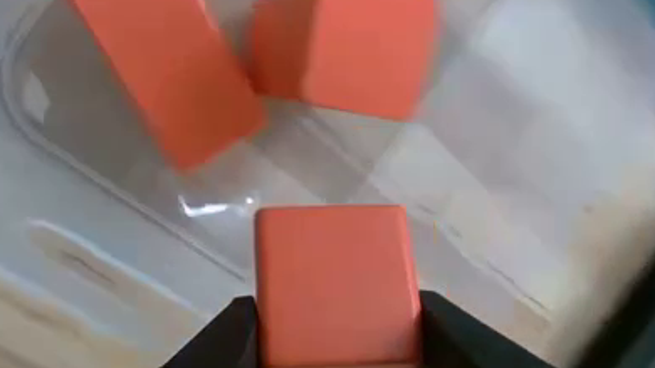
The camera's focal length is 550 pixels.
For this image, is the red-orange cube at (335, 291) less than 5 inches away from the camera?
Yes.
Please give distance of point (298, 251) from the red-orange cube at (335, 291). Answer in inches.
0.4 inches.
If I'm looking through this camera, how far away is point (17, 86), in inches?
6.3 inches.
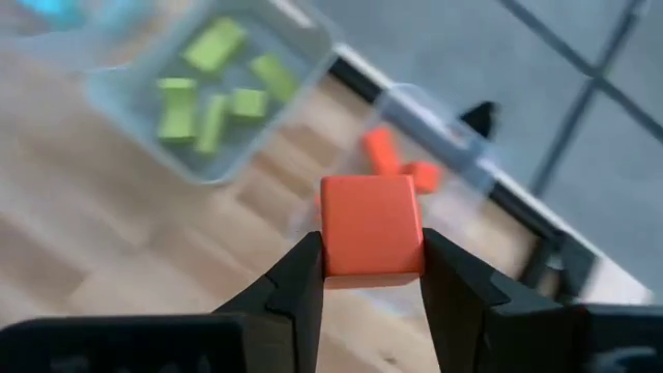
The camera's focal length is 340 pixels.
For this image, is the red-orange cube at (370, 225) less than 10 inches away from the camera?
Yes.
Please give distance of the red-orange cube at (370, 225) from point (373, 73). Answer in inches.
13.4 inches.
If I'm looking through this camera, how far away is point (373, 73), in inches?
15.9 inches.
